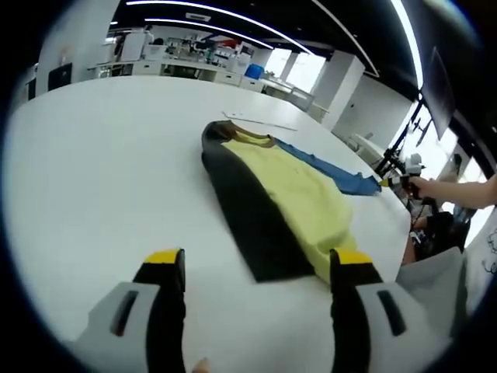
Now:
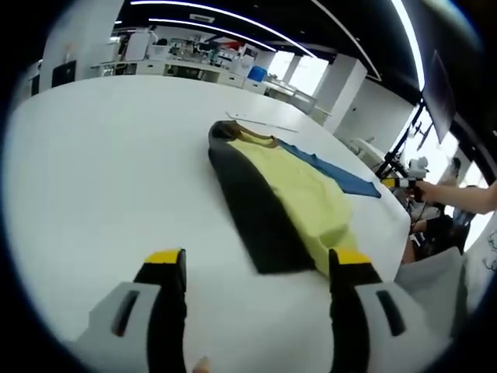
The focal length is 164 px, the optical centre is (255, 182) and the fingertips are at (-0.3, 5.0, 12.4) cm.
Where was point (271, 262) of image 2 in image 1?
[268, 269]
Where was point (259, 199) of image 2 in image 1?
[255, 203]
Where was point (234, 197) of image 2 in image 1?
[229, 202]
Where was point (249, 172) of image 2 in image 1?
[244, 175]
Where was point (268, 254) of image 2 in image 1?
[265, 261]
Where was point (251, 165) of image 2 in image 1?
[246, 168]
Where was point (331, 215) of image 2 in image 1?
[329, 218]
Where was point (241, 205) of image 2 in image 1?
[236, 210]
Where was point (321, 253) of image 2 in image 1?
[319, 259]
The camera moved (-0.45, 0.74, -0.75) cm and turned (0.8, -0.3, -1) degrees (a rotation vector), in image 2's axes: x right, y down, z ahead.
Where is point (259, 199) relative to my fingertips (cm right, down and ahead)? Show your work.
Same point in image 1: (255, 203)
Lens distortion: small
With the camera's turn undone = (255, 203) rotated by (-0.8, 0.3, 1) degrees = (255, 205)
Disparity in y = 205 - 199 = 6 px, too small to triangulate
Depth by eye ≈ 20.6 cm
Right of the camera = (x - centre x) * depth / focal length = (259 - 255) * 20.6 / 164 = 0.5 cm
Down from the camera = (y - centre y) * depth / focal length = (199 - 182) * 20.6 / 164 = 2.1 cm
Offset = (right, down, depth) - fingertips = (0.5, 2.1, 20.6) - (-0.3, 5.0, 12.4) = (0.8, -2.9, 8.2) cm
Would the fingertips close on that exact spot? no
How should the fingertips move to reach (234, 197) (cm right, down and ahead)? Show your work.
Same point in image 1: (229, 202)
Lens distortion: small
With the camera's turn undone = (229, 202) rotated by (-0.8, 0.3, 1) degrees = (229, 204)
Disparity in y = 204 - 197 = 7 px, too small to triangulate
Depth by eye ≈ 21.2 cm
Right of the camera = (x - centre x) * depth / focal length = (234 - 255) * 21.2 / 164 = -2.7 cm
Down from the camera = (y - centre y) * depth / focal length = (197 - 182) * 21.2 / 164 = 1.9 cm
Offset = (right, down, depth) - fingertips = (-2.7, 1.9, 21.2) - (-0.3, 5.0, 12.4) = (-2.4, -3.1, 8.8) cm
Would the fingertips close on that exact spot? no
